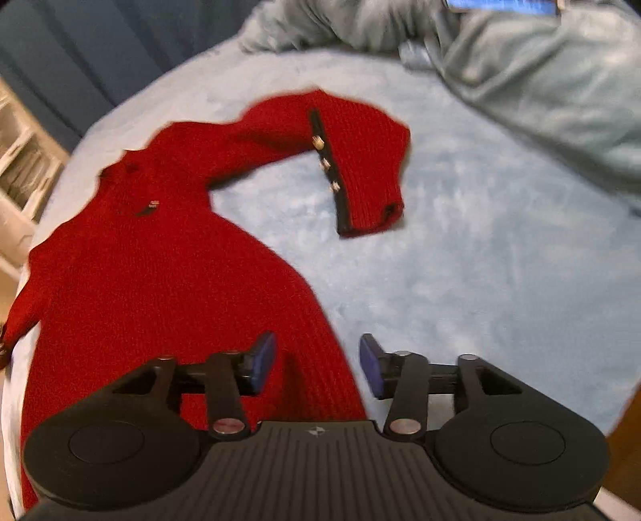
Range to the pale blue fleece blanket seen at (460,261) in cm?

23.0 centimeters

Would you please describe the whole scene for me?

A red knitted garment with dark, gold-buttoned cuff trim is spread out on a bed with a pale blue cover. A rumpled grey-green blanket lies toward the upper right, with part of a lit screen at the top edge. A black two-fingered gripper reaches in from the bottom of the view.

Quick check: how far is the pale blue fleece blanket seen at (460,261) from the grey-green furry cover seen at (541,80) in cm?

22.6 centimeters

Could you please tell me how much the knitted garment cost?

Sorry, the photo can't show its price.

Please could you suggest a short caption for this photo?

A robot gripper hovers by a red knit garment laid out on a bed.

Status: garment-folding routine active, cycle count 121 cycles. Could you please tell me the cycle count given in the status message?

121 cycles.

